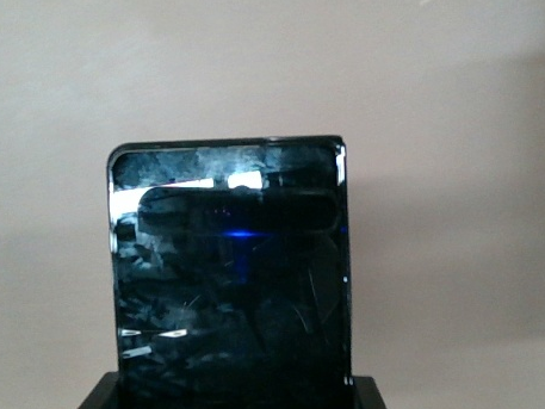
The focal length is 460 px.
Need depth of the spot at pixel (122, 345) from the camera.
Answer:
14.4 centimeters
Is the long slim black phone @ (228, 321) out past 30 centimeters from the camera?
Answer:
No
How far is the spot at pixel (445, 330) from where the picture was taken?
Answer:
35.6 centimeters
